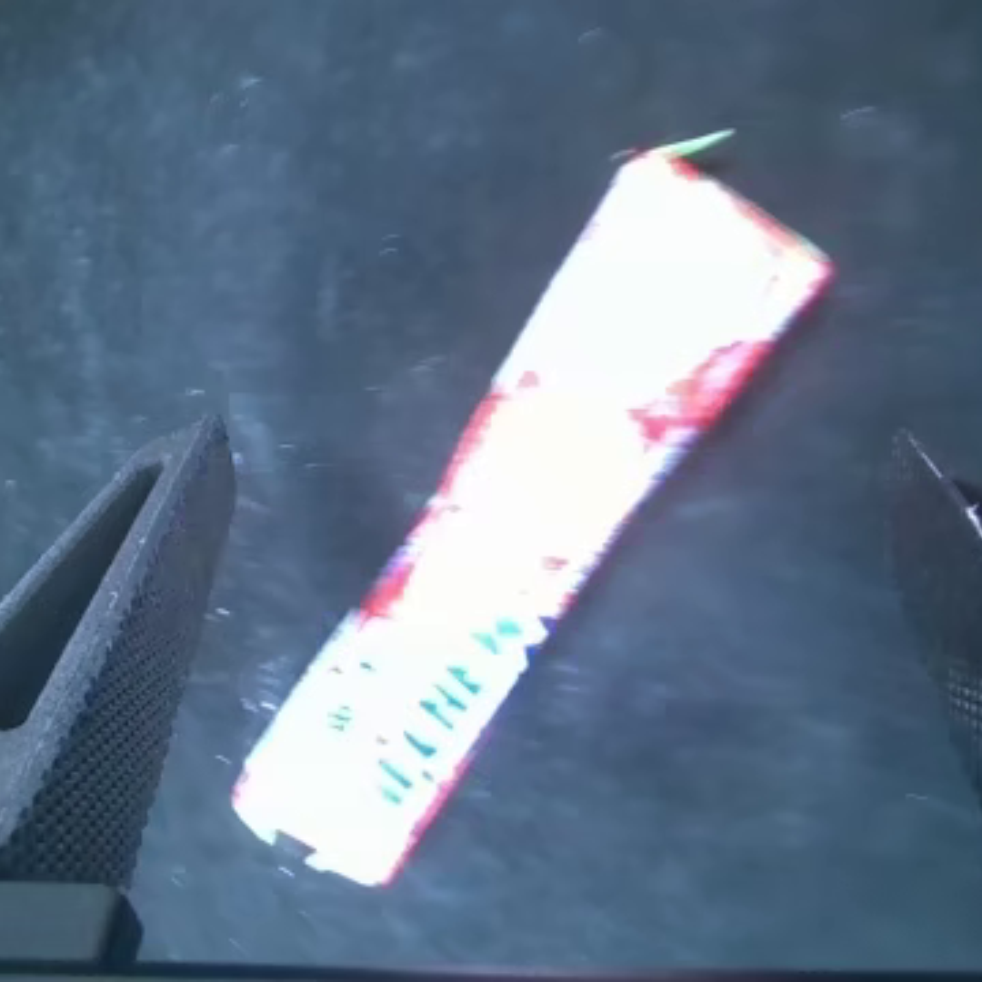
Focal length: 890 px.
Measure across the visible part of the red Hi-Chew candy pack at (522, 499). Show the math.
Physical size ≈ 12.7 cm
Opposite edges: (275, 840), (740, 201)
Apparent size = √((740 − 275)² + (840 − 201)²) = 790 px
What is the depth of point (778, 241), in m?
0.119
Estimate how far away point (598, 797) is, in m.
0.165
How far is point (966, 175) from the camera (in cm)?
13.1
